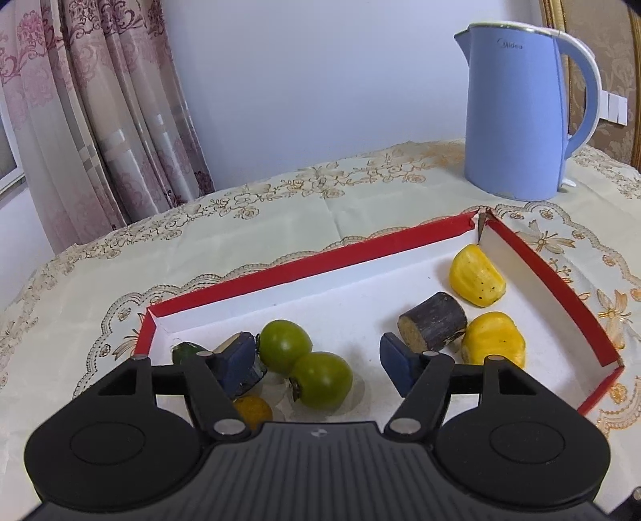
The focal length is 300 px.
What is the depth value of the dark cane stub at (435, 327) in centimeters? Approximately 17.0 cm.
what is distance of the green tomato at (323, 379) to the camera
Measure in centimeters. Approximately 15.9 cm.
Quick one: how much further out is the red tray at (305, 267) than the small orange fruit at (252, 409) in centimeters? Approximately 8.9 cm.
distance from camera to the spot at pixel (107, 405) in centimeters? Approximately 5.8 cm.
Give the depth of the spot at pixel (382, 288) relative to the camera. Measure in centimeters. Approximately 24.4 cm.
